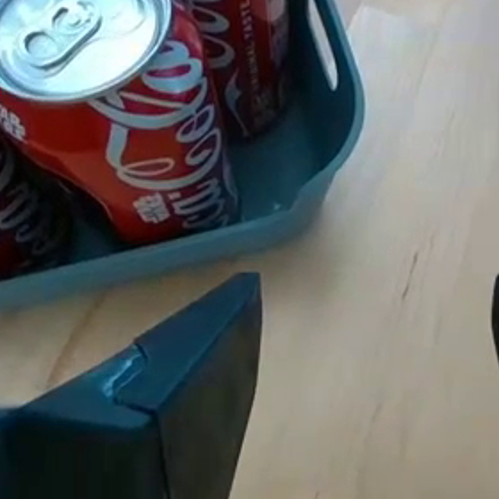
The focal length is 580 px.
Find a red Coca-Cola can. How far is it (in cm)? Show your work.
Location: (100, 98)
Endpoints: (0, 122), (206, 71)
Apparent span = √((206 - 0)² + (122 - 71)²) = 212 px
Real span ≈ 5.9 cm
Depth = focal length · real span / apparent span = 580 · 5.9 / 212 = 16.1 cm
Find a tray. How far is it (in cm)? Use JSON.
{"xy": [287, 164], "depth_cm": 27.3}
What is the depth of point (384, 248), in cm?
26.1
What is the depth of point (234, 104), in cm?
24.8
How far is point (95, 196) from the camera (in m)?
0.186
